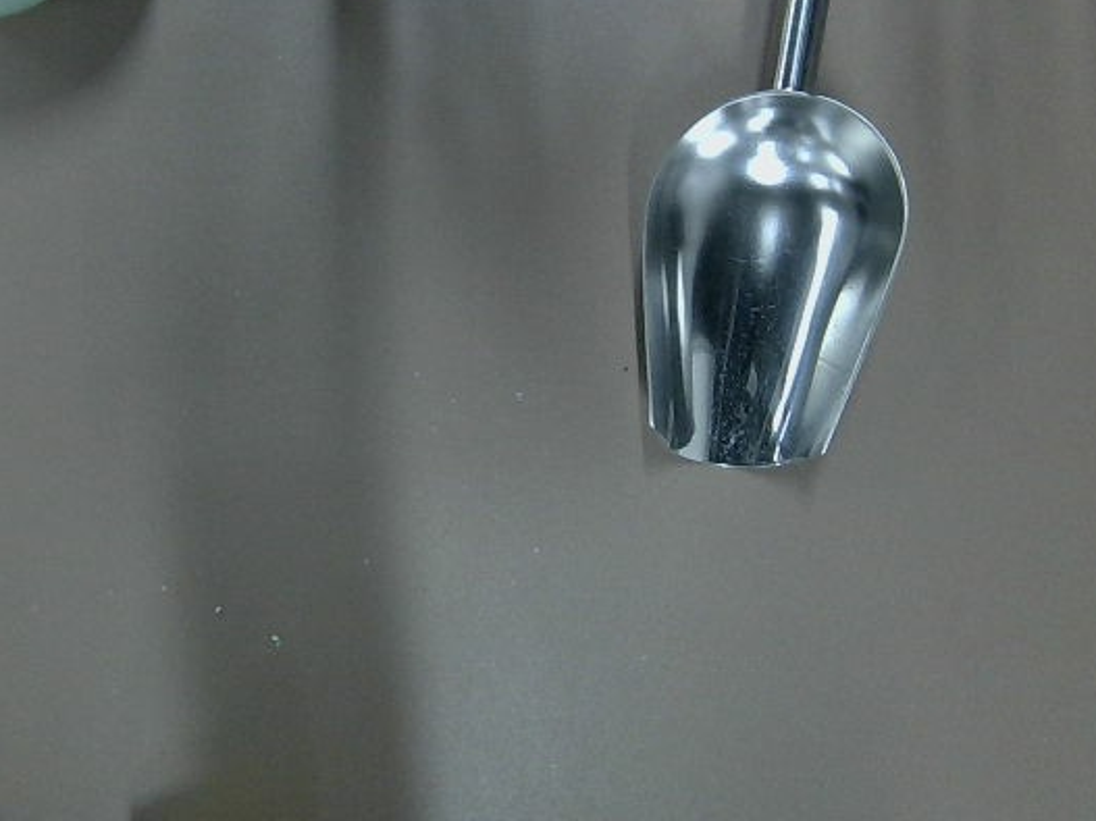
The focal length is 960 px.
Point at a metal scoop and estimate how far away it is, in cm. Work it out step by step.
Pixel: (774, 237)
Edges: (693, 126), (905, 192)
Apparent size = sqrt((905 - 693)**2 + (192 - 126)**2) = 222 px
Real size ~ 8.1 cm
Depth = focal length * real size / apparent size = 960 * 8.1 / 222 = 35.0 cm
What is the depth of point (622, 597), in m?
0.39
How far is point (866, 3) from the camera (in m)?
0.40
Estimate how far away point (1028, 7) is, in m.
0.40
